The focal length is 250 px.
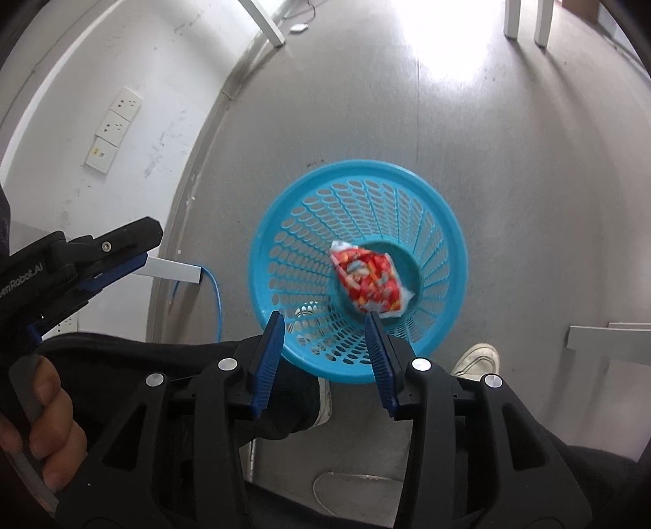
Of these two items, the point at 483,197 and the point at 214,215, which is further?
the point at 214,215

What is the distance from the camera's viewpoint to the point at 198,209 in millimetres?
738

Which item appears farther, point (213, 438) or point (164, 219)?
point (164, 219)

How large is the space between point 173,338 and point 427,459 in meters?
0.858

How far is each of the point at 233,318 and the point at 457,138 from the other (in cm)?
72.3

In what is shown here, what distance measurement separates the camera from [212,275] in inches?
26.04

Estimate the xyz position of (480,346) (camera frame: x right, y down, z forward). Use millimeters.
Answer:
(301, 174, 392)

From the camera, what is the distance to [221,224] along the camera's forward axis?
685mm

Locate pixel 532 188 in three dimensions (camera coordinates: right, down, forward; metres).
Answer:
(0.471, -0.157, 0.403)

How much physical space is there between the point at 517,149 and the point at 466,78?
0.276 m

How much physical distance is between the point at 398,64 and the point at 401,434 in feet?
3.292

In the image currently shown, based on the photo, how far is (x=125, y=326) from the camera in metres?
0.551

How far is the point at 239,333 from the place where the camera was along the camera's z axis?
593 mm

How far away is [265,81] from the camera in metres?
0.773

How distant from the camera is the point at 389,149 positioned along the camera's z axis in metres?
0.544

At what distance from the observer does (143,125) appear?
1.703ft

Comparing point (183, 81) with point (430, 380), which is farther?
point (183, 81)
